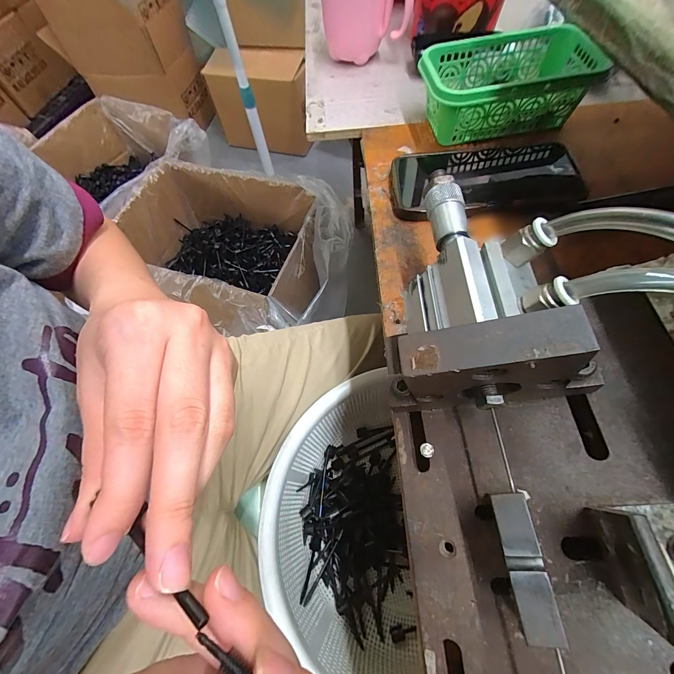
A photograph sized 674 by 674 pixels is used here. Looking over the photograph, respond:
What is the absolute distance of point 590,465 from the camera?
15.2 centimetres

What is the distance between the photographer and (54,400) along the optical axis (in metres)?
0.173

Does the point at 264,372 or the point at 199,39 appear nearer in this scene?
the point at 264,372

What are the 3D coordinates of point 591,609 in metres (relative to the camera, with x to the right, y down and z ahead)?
(0.109, 0.116, 0.133)

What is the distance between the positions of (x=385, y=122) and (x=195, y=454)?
1.310 feet

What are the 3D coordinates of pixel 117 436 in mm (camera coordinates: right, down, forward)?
(-76, 35, 108)

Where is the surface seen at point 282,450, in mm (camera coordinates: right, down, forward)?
(-66, 137, 379)

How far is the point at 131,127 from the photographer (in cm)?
99.2

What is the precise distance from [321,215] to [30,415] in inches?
22.70

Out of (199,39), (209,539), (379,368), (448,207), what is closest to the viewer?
(448,207)

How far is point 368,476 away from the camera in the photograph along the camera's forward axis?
1.464 ft

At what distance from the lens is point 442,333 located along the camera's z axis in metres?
0.134

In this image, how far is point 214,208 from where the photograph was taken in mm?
863

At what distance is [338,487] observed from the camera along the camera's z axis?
0.435 meters

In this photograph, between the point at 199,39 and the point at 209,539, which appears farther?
the point at 199,39

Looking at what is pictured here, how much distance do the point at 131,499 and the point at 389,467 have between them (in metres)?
0.399

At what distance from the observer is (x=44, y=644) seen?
0.190 meters

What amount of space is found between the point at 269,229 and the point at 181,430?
81.0 cm

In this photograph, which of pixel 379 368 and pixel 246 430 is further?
pixel 379 368

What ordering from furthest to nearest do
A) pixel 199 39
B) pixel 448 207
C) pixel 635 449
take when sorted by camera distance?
pixel 199 39 > pixel 448 207 > pixel 635 449

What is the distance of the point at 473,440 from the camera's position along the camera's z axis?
175mm

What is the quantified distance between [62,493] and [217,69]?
5.513 feet
